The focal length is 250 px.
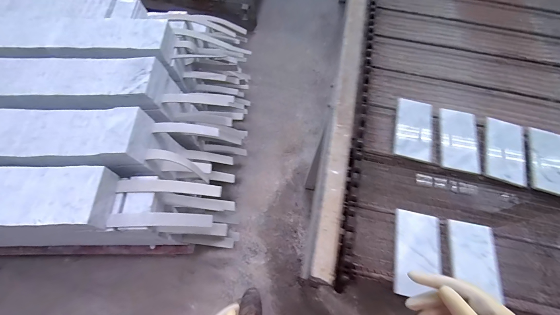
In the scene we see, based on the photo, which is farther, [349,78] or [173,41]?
[173,41]

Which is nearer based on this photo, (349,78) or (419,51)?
(349,78)

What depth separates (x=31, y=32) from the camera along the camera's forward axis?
928 mm

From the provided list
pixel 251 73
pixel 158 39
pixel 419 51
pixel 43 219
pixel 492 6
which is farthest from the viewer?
pixel 251 73

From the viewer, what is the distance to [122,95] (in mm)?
804

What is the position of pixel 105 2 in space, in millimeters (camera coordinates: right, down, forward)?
(-707, -627, 1018)

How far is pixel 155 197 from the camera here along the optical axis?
747 millimetres

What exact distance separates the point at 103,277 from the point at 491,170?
4.885ft

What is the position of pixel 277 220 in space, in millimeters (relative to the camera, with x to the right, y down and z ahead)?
(-13, 320, 1268)

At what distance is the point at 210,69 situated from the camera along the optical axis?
4.095ft

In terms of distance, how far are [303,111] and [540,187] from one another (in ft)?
3.965

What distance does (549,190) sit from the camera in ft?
1.846

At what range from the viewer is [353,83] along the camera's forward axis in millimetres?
659

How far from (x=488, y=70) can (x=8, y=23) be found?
1.708m

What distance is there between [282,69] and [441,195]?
1537 mm

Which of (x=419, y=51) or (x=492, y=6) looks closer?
(x=419, y=51)

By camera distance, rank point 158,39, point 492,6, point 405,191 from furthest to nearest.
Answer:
point 492,6, point 158,39, point 405,191

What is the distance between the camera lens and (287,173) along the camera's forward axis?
1.394m

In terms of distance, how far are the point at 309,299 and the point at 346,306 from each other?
0.165 m

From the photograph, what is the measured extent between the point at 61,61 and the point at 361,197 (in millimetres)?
1052

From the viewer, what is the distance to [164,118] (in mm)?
889

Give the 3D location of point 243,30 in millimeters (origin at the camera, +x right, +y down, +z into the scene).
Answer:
(-213, -748, 1472)

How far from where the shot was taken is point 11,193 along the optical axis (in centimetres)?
65.7
